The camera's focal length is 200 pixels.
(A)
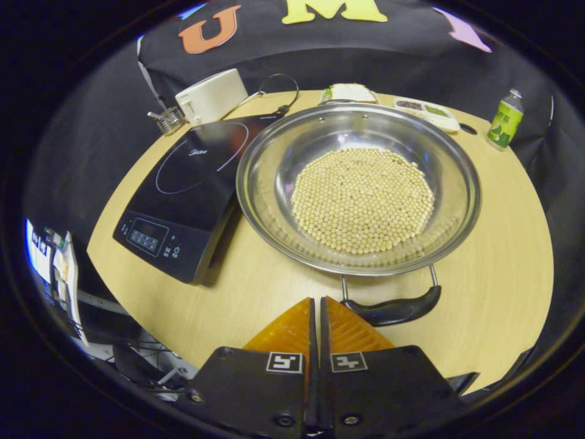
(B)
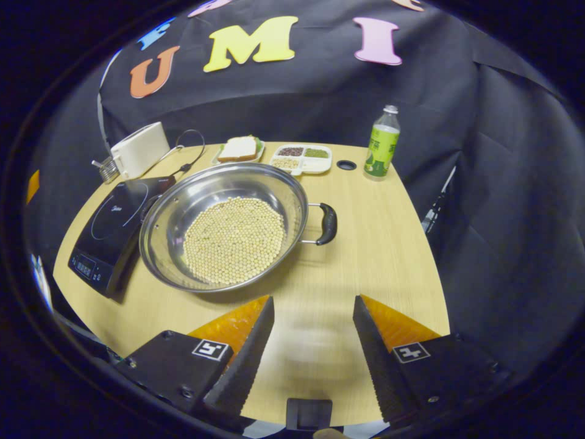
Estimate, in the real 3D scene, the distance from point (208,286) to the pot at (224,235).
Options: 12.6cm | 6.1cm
12.6cm
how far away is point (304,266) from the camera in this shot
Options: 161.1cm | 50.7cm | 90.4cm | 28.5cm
28.5cm
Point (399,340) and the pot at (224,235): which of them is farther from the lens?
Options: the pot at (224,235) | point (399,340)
the pot at (224,235)
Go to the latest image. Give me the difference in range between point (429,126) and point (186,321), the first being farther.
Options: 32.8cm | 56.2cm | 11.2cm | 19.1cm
32.8cm
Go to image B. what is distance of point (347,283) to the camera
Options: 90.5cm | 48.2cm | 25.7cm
25.7cm
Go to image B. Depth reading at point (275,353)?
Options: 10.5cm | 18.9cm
18.9cm
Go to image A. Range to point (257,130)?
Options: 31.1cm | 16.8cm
31.1cm
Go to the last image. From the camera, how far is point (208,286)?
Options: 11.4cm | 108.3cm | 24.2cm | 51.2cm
24.2cm
